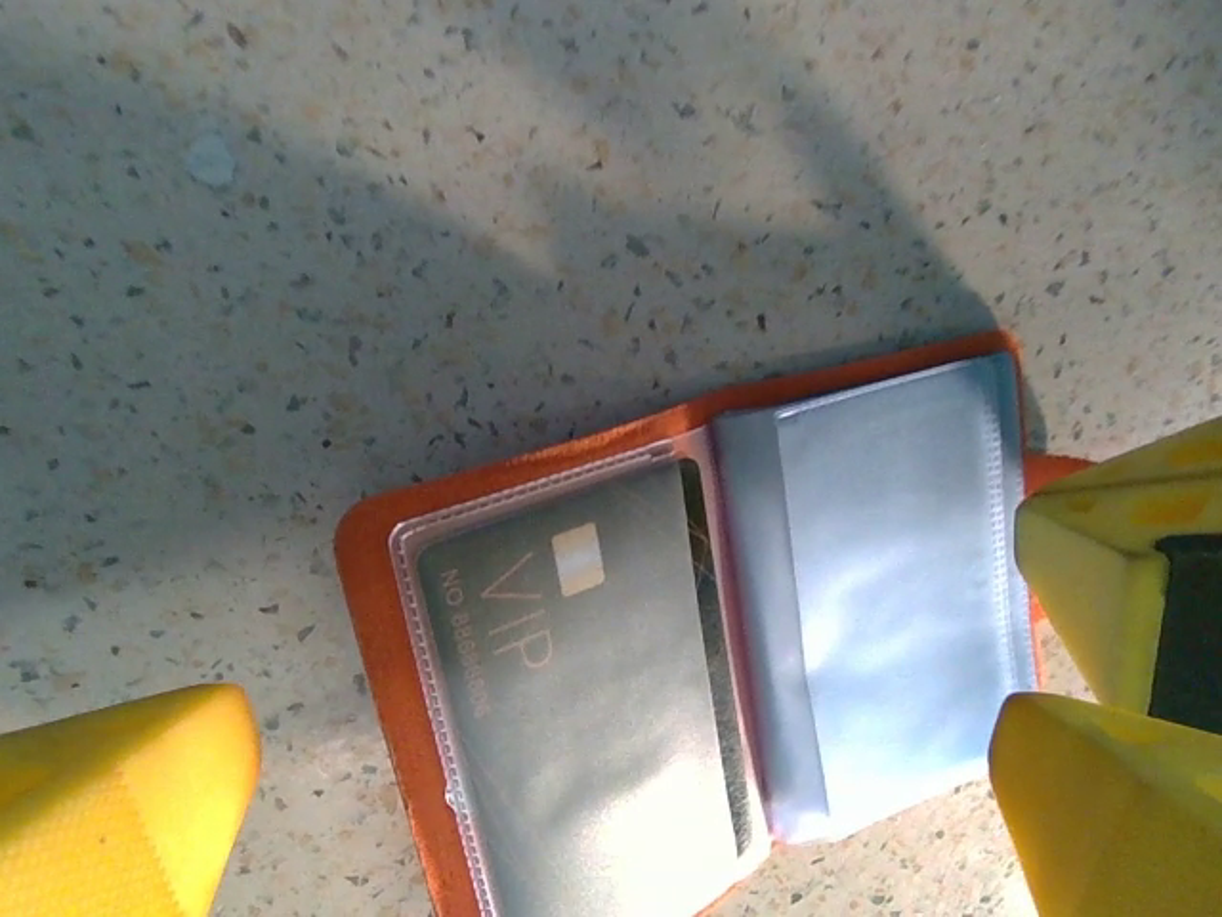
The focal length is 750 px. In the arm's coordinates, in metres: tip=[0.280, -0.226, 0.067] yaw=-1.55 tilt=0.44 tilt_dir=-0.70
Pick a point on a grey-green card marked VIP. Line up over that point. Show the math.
Grey-green card marked VIP: pixel (573, 669)
Going straight down, the gripper lands at: (559, 626)
Error right in the picture ≈ 0.003 m
Error up in the picture ≈ -0.009 m
Picture right, in the arm's axes = (cos(yaw), sin(yaw)) = (cos(-1.55), sin(-1.55)) = (0.021, -1.000)
Picture up, in the arm's axes = (-sin(yaw), cos(yaw)) = (1.000, 0.021)
Move = error right · picture right + error up · picture up = 0.003 · (0.021, -1.000) + (-0.009) · (1.000, 0.021) = (-0.009, -0.003) m
Target = tip + move = (0.280, -0.226) + (-0.009, -0.003) = (0.271, -0.229) m
Length of the move = √((-0.009)² + (-0.003)²) = 0.009 m
Lined up already (within 0.02 m)? 0.009 < 0.02, so yes
